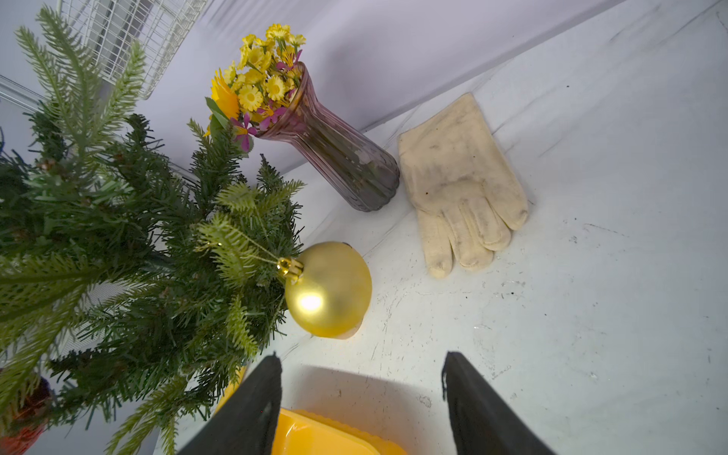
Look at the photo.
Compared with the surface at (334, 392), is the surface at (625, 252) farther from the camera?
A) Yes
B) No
B

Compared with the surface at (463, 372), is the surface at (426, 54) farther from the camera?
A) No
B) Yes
B

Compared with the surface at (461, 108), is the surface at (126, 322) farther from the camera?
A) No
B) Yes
A

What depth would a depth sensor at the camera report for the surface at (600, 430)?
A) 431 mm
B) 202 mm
B

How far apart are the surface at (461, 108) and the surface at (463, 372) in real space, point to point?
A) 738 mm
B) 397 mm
B

